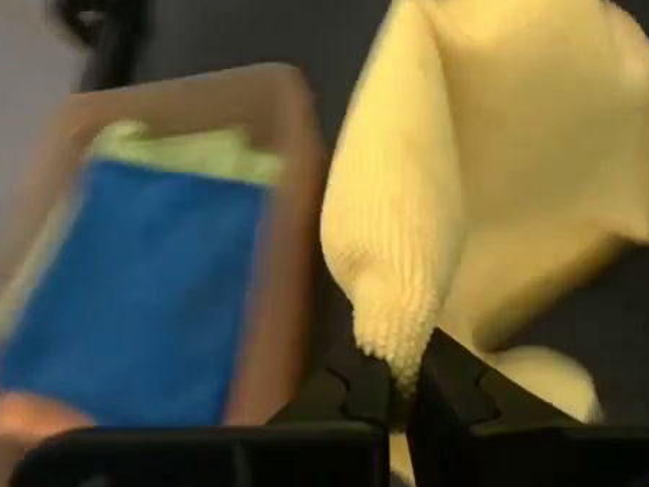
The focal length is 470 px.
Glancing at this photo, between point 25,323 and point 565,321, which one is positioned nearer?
point 565,321

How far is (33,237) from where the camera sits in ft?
1.02

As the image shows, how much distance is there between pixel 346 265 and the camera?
0.319 feet

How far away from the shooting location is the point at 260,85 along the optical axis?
26.7cm

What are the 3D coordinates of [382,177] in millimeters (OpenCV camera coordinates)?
(13, -14, 101)

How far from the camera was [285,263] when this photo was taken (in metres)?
0.26

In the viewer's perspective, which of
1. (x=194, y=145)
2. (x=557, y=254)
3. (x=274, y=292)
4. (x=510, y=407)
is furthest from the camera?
(x=194, y=145)

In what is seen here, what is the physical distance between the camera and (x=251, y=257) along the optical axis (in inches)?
10.13

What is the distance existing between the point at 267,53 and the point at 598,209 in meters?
0.27

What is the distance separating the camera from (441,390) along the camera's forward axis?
0.07m

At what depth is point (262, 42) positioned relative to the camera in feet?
1.24

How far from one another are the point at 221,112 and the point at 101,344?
0.15m

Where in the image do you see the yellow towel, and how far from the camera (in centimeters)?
[392,331], 8.3 centimeters

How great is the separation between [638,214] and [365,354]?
0.20 meters

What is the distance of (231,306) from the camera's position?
0.834ft

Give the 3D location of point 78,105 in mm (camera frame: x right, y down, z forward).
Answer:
(-165, -93, 322)

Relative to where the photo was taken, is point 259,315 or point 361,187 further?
point 259,315

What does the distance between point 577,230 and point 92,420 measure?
268 millimetres
